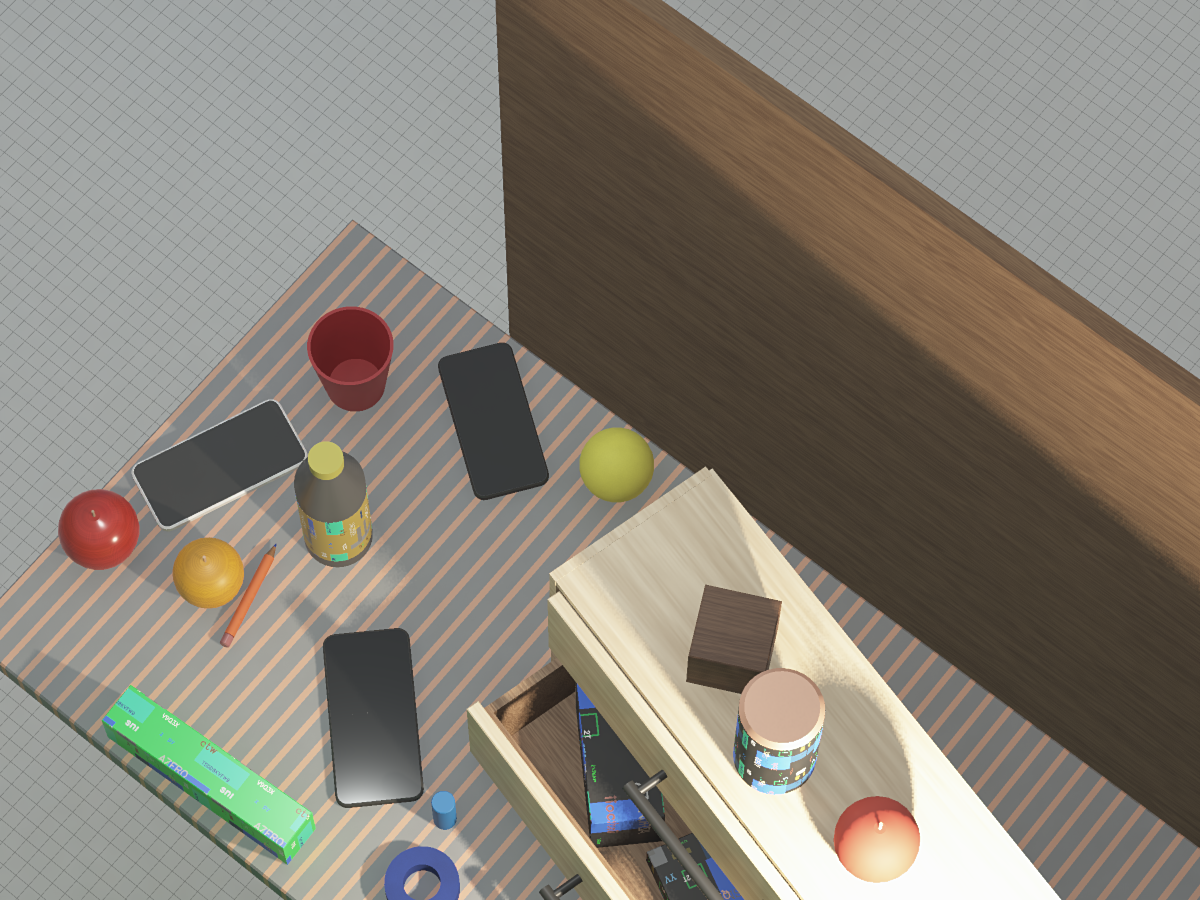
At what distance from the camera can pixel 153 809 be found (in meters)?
3.879

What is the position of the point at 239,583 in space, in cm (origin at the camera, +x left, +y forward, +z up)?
(31.5, 321.0, -11.7)

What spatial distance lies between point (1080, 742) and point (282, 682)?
100.2 centimetres

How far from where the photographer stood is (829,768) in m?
2.905

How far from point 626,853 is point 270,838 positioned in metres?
0.304

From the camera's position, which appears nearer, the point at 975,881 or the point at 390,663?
the point at 975,881

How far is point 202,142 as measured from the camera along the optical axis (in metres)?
4.187

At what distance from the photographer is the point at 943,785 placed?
290.0 cm

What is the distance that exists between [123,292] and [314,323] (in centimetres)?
81.8

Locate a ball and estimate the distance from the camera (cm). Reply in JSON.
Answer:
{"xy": [616, 464], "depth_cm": 322.2}

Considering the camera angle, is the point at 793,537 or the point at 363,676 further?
the point at 793,537

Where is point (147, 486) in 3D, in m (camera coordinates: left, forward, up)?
(0.404, 3.272, -0.033)

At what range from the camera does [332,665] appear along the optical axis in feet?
10.524

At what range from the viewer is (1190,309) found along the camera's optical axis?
13.489ft

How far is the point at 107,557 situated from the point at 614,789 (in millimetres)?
497

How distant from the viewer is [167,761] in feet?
10.273

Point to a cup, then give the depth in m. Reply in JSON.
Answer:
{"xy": [351, 356], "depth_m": 3.322}

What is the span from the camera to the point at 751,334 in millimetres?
3578

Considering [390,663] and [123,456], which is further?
[123,456]
